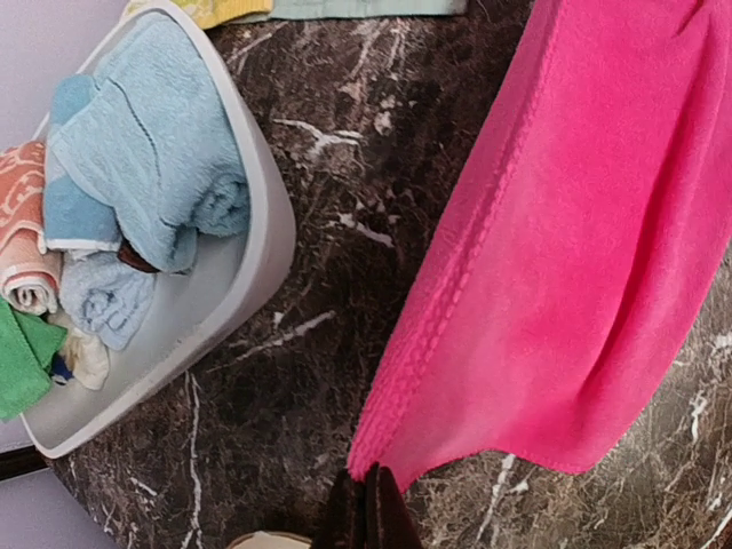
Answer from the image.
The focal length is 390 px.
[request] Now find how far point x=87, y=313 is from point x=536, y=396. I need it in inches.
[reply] 12.5 in
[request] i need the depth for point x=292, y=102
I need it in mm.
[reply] 260 mm
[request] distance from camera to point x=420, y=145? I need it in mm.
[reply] 227 mm
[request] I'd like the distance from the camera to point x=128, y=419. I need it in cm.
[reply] 30.9 cm
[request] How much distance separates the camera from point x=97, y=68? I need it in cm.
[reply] 20.1 cm
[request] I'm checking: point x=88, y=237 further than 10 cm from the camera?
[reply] yes
